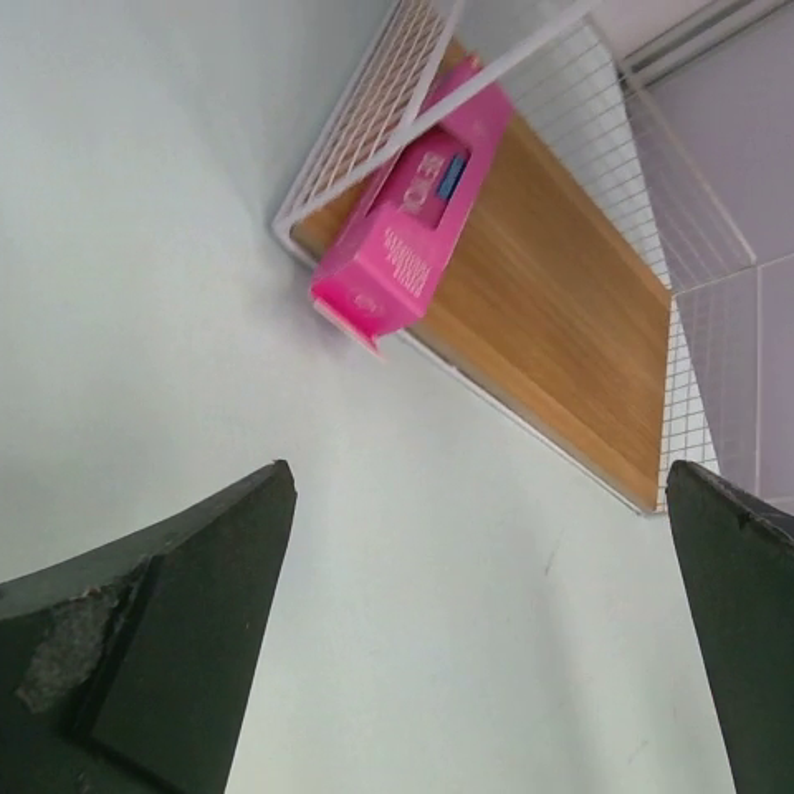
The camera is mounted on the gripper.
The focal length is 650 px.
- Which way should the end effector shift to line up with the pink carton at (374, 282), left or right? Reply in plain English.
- Compared with the jaws, the pink carton is off to the left.
